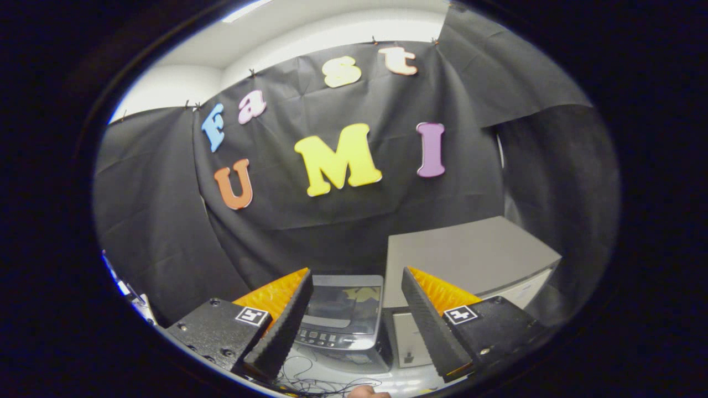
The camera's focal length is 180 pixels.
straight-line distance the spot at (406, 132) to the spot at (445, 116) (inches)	9
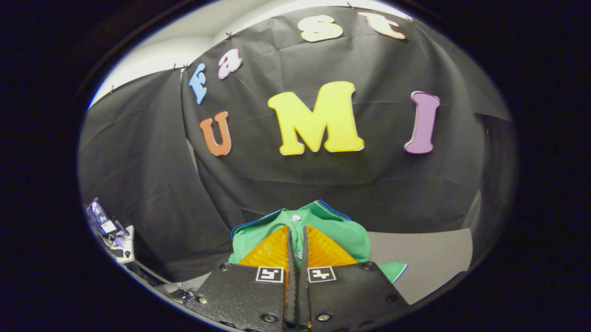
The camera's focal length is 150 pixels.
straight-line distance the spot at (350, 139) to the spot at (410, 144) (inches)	10
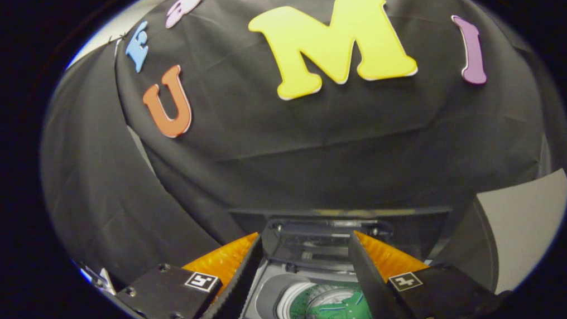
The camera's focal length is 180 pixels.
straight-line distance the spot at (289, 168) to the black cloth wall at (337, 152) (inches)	7
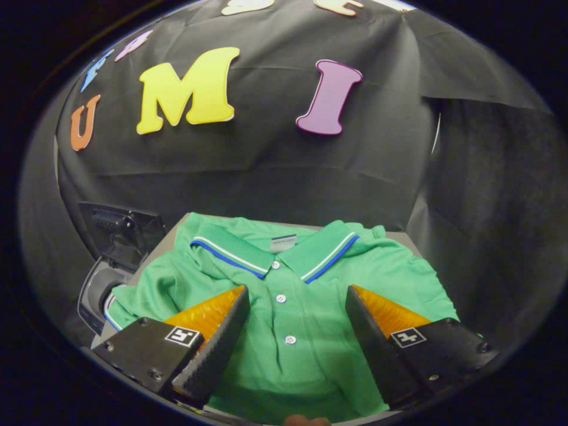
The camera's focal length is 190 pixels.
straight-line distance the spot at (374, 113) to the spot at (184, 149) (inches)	24
